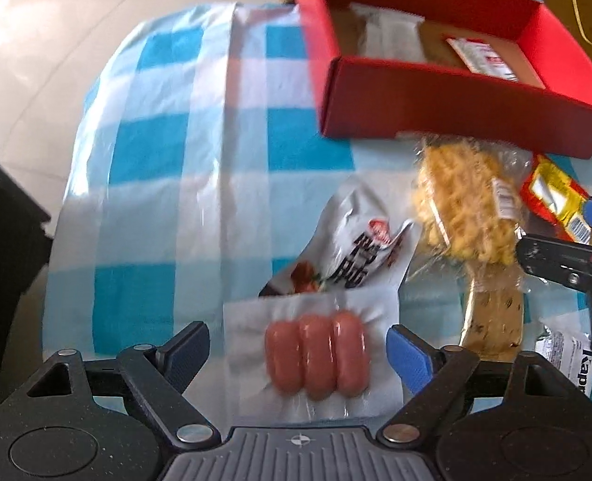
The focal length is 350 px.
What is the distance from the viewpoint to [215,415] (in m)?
0.162

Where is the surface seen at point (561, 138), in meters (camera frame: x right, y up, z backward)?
(0.220, 0.087, -0.220)

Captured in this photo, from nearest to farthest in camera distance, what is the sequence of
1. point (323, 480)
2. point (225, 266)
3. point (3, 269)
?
point (323, 480) → point (225, 266) → point (3, 269)

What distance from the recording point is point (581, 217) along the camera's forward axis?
18.6cm

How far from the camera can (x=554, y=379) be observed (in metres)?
0.068

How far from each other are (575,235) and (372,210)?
15.4cm

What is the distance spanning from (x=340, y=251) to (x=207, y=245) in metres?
0.073

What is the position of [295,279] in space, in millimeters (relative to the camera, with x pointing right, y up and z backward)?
(0, -20, -180)

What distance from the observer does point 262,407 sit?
0.163 meters

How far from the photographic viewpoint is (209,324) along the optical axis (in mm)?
176

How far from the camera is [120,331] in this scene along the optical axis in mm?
174

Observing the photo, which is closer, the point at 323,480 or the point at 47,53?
the point at 323,480

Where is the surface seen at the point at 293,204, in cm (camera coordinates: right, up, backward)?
(-0.1, 2.1, -20.4)

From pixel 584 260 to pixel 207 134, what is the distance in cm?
21.8

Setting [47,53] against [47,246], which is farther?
[47,53]

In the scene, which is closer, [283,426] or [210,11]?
[283,426]

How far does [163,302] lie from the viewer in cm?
18.0

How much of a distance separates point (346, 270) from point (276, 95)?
0.136m

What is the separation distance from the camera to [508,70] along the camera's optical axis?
0.263 m

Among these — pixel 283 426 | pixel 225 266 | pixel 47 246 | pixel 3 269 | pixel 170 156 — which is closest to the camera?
pixel 283 426

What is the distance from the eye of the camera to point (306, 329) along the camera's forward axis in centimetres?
16.6

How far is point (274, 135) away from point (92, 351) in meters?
0.175

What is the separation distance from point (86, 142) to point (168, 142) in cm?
7.1
